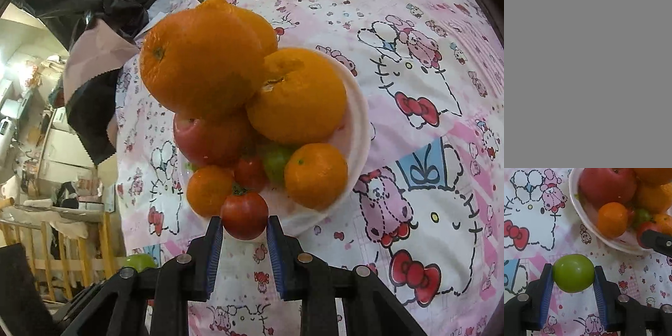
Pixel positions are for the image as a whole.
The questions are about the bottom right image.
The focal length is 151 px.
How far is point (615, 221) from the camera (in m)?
0.173
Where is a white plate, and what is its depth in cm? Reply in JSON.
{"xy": [575, 201], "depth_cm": 20.1}
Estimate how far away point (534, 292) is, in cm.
8.7
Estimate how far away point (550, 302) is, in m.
0.169
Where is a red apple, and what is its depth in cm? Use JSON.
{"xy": [607, 180], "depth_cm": 17.9}
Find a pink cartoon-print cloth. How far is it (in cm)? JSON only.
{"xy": [522, 211], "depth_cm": 20.4}
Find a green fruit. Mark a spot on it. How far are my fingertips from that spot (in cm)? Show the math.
Where the fingertips would meet: at (572, 270), depth ≈ 13.1 cm
Green fruit: at (572, 273), depth ≈ 11.4 cm
Ahead = object depth − fingertip depth = 11.4 − 13.1 = -1.7 cm
Right of the fingertips ≈ 0.0 cm
Down from the fingertips ≈ -0.2 cm
Total distance = √(ahead² + right² + down²) = √((-1.7)² + 0.0² + (-0.2)²) = 1.7 cm
